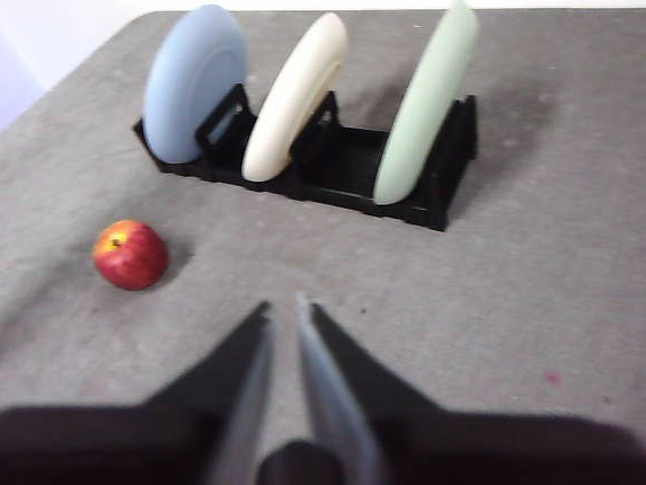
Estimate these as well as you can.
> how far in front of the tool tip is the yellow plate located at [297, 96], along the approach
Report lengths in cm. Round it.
37 centimetres
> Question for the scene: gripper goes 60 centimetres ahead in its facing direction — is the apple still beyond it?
nope
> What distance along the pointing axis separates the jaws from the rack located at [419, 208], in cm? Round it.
35 centimetres
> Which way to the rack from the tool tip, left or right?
right
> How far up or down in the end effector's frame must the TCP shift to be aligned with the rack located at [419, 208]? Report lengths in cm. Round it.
down by 10 centimetres
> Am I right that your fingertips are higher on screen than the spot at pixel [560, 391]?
yep
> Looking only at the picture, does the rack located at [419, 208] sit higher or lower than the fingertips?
higher
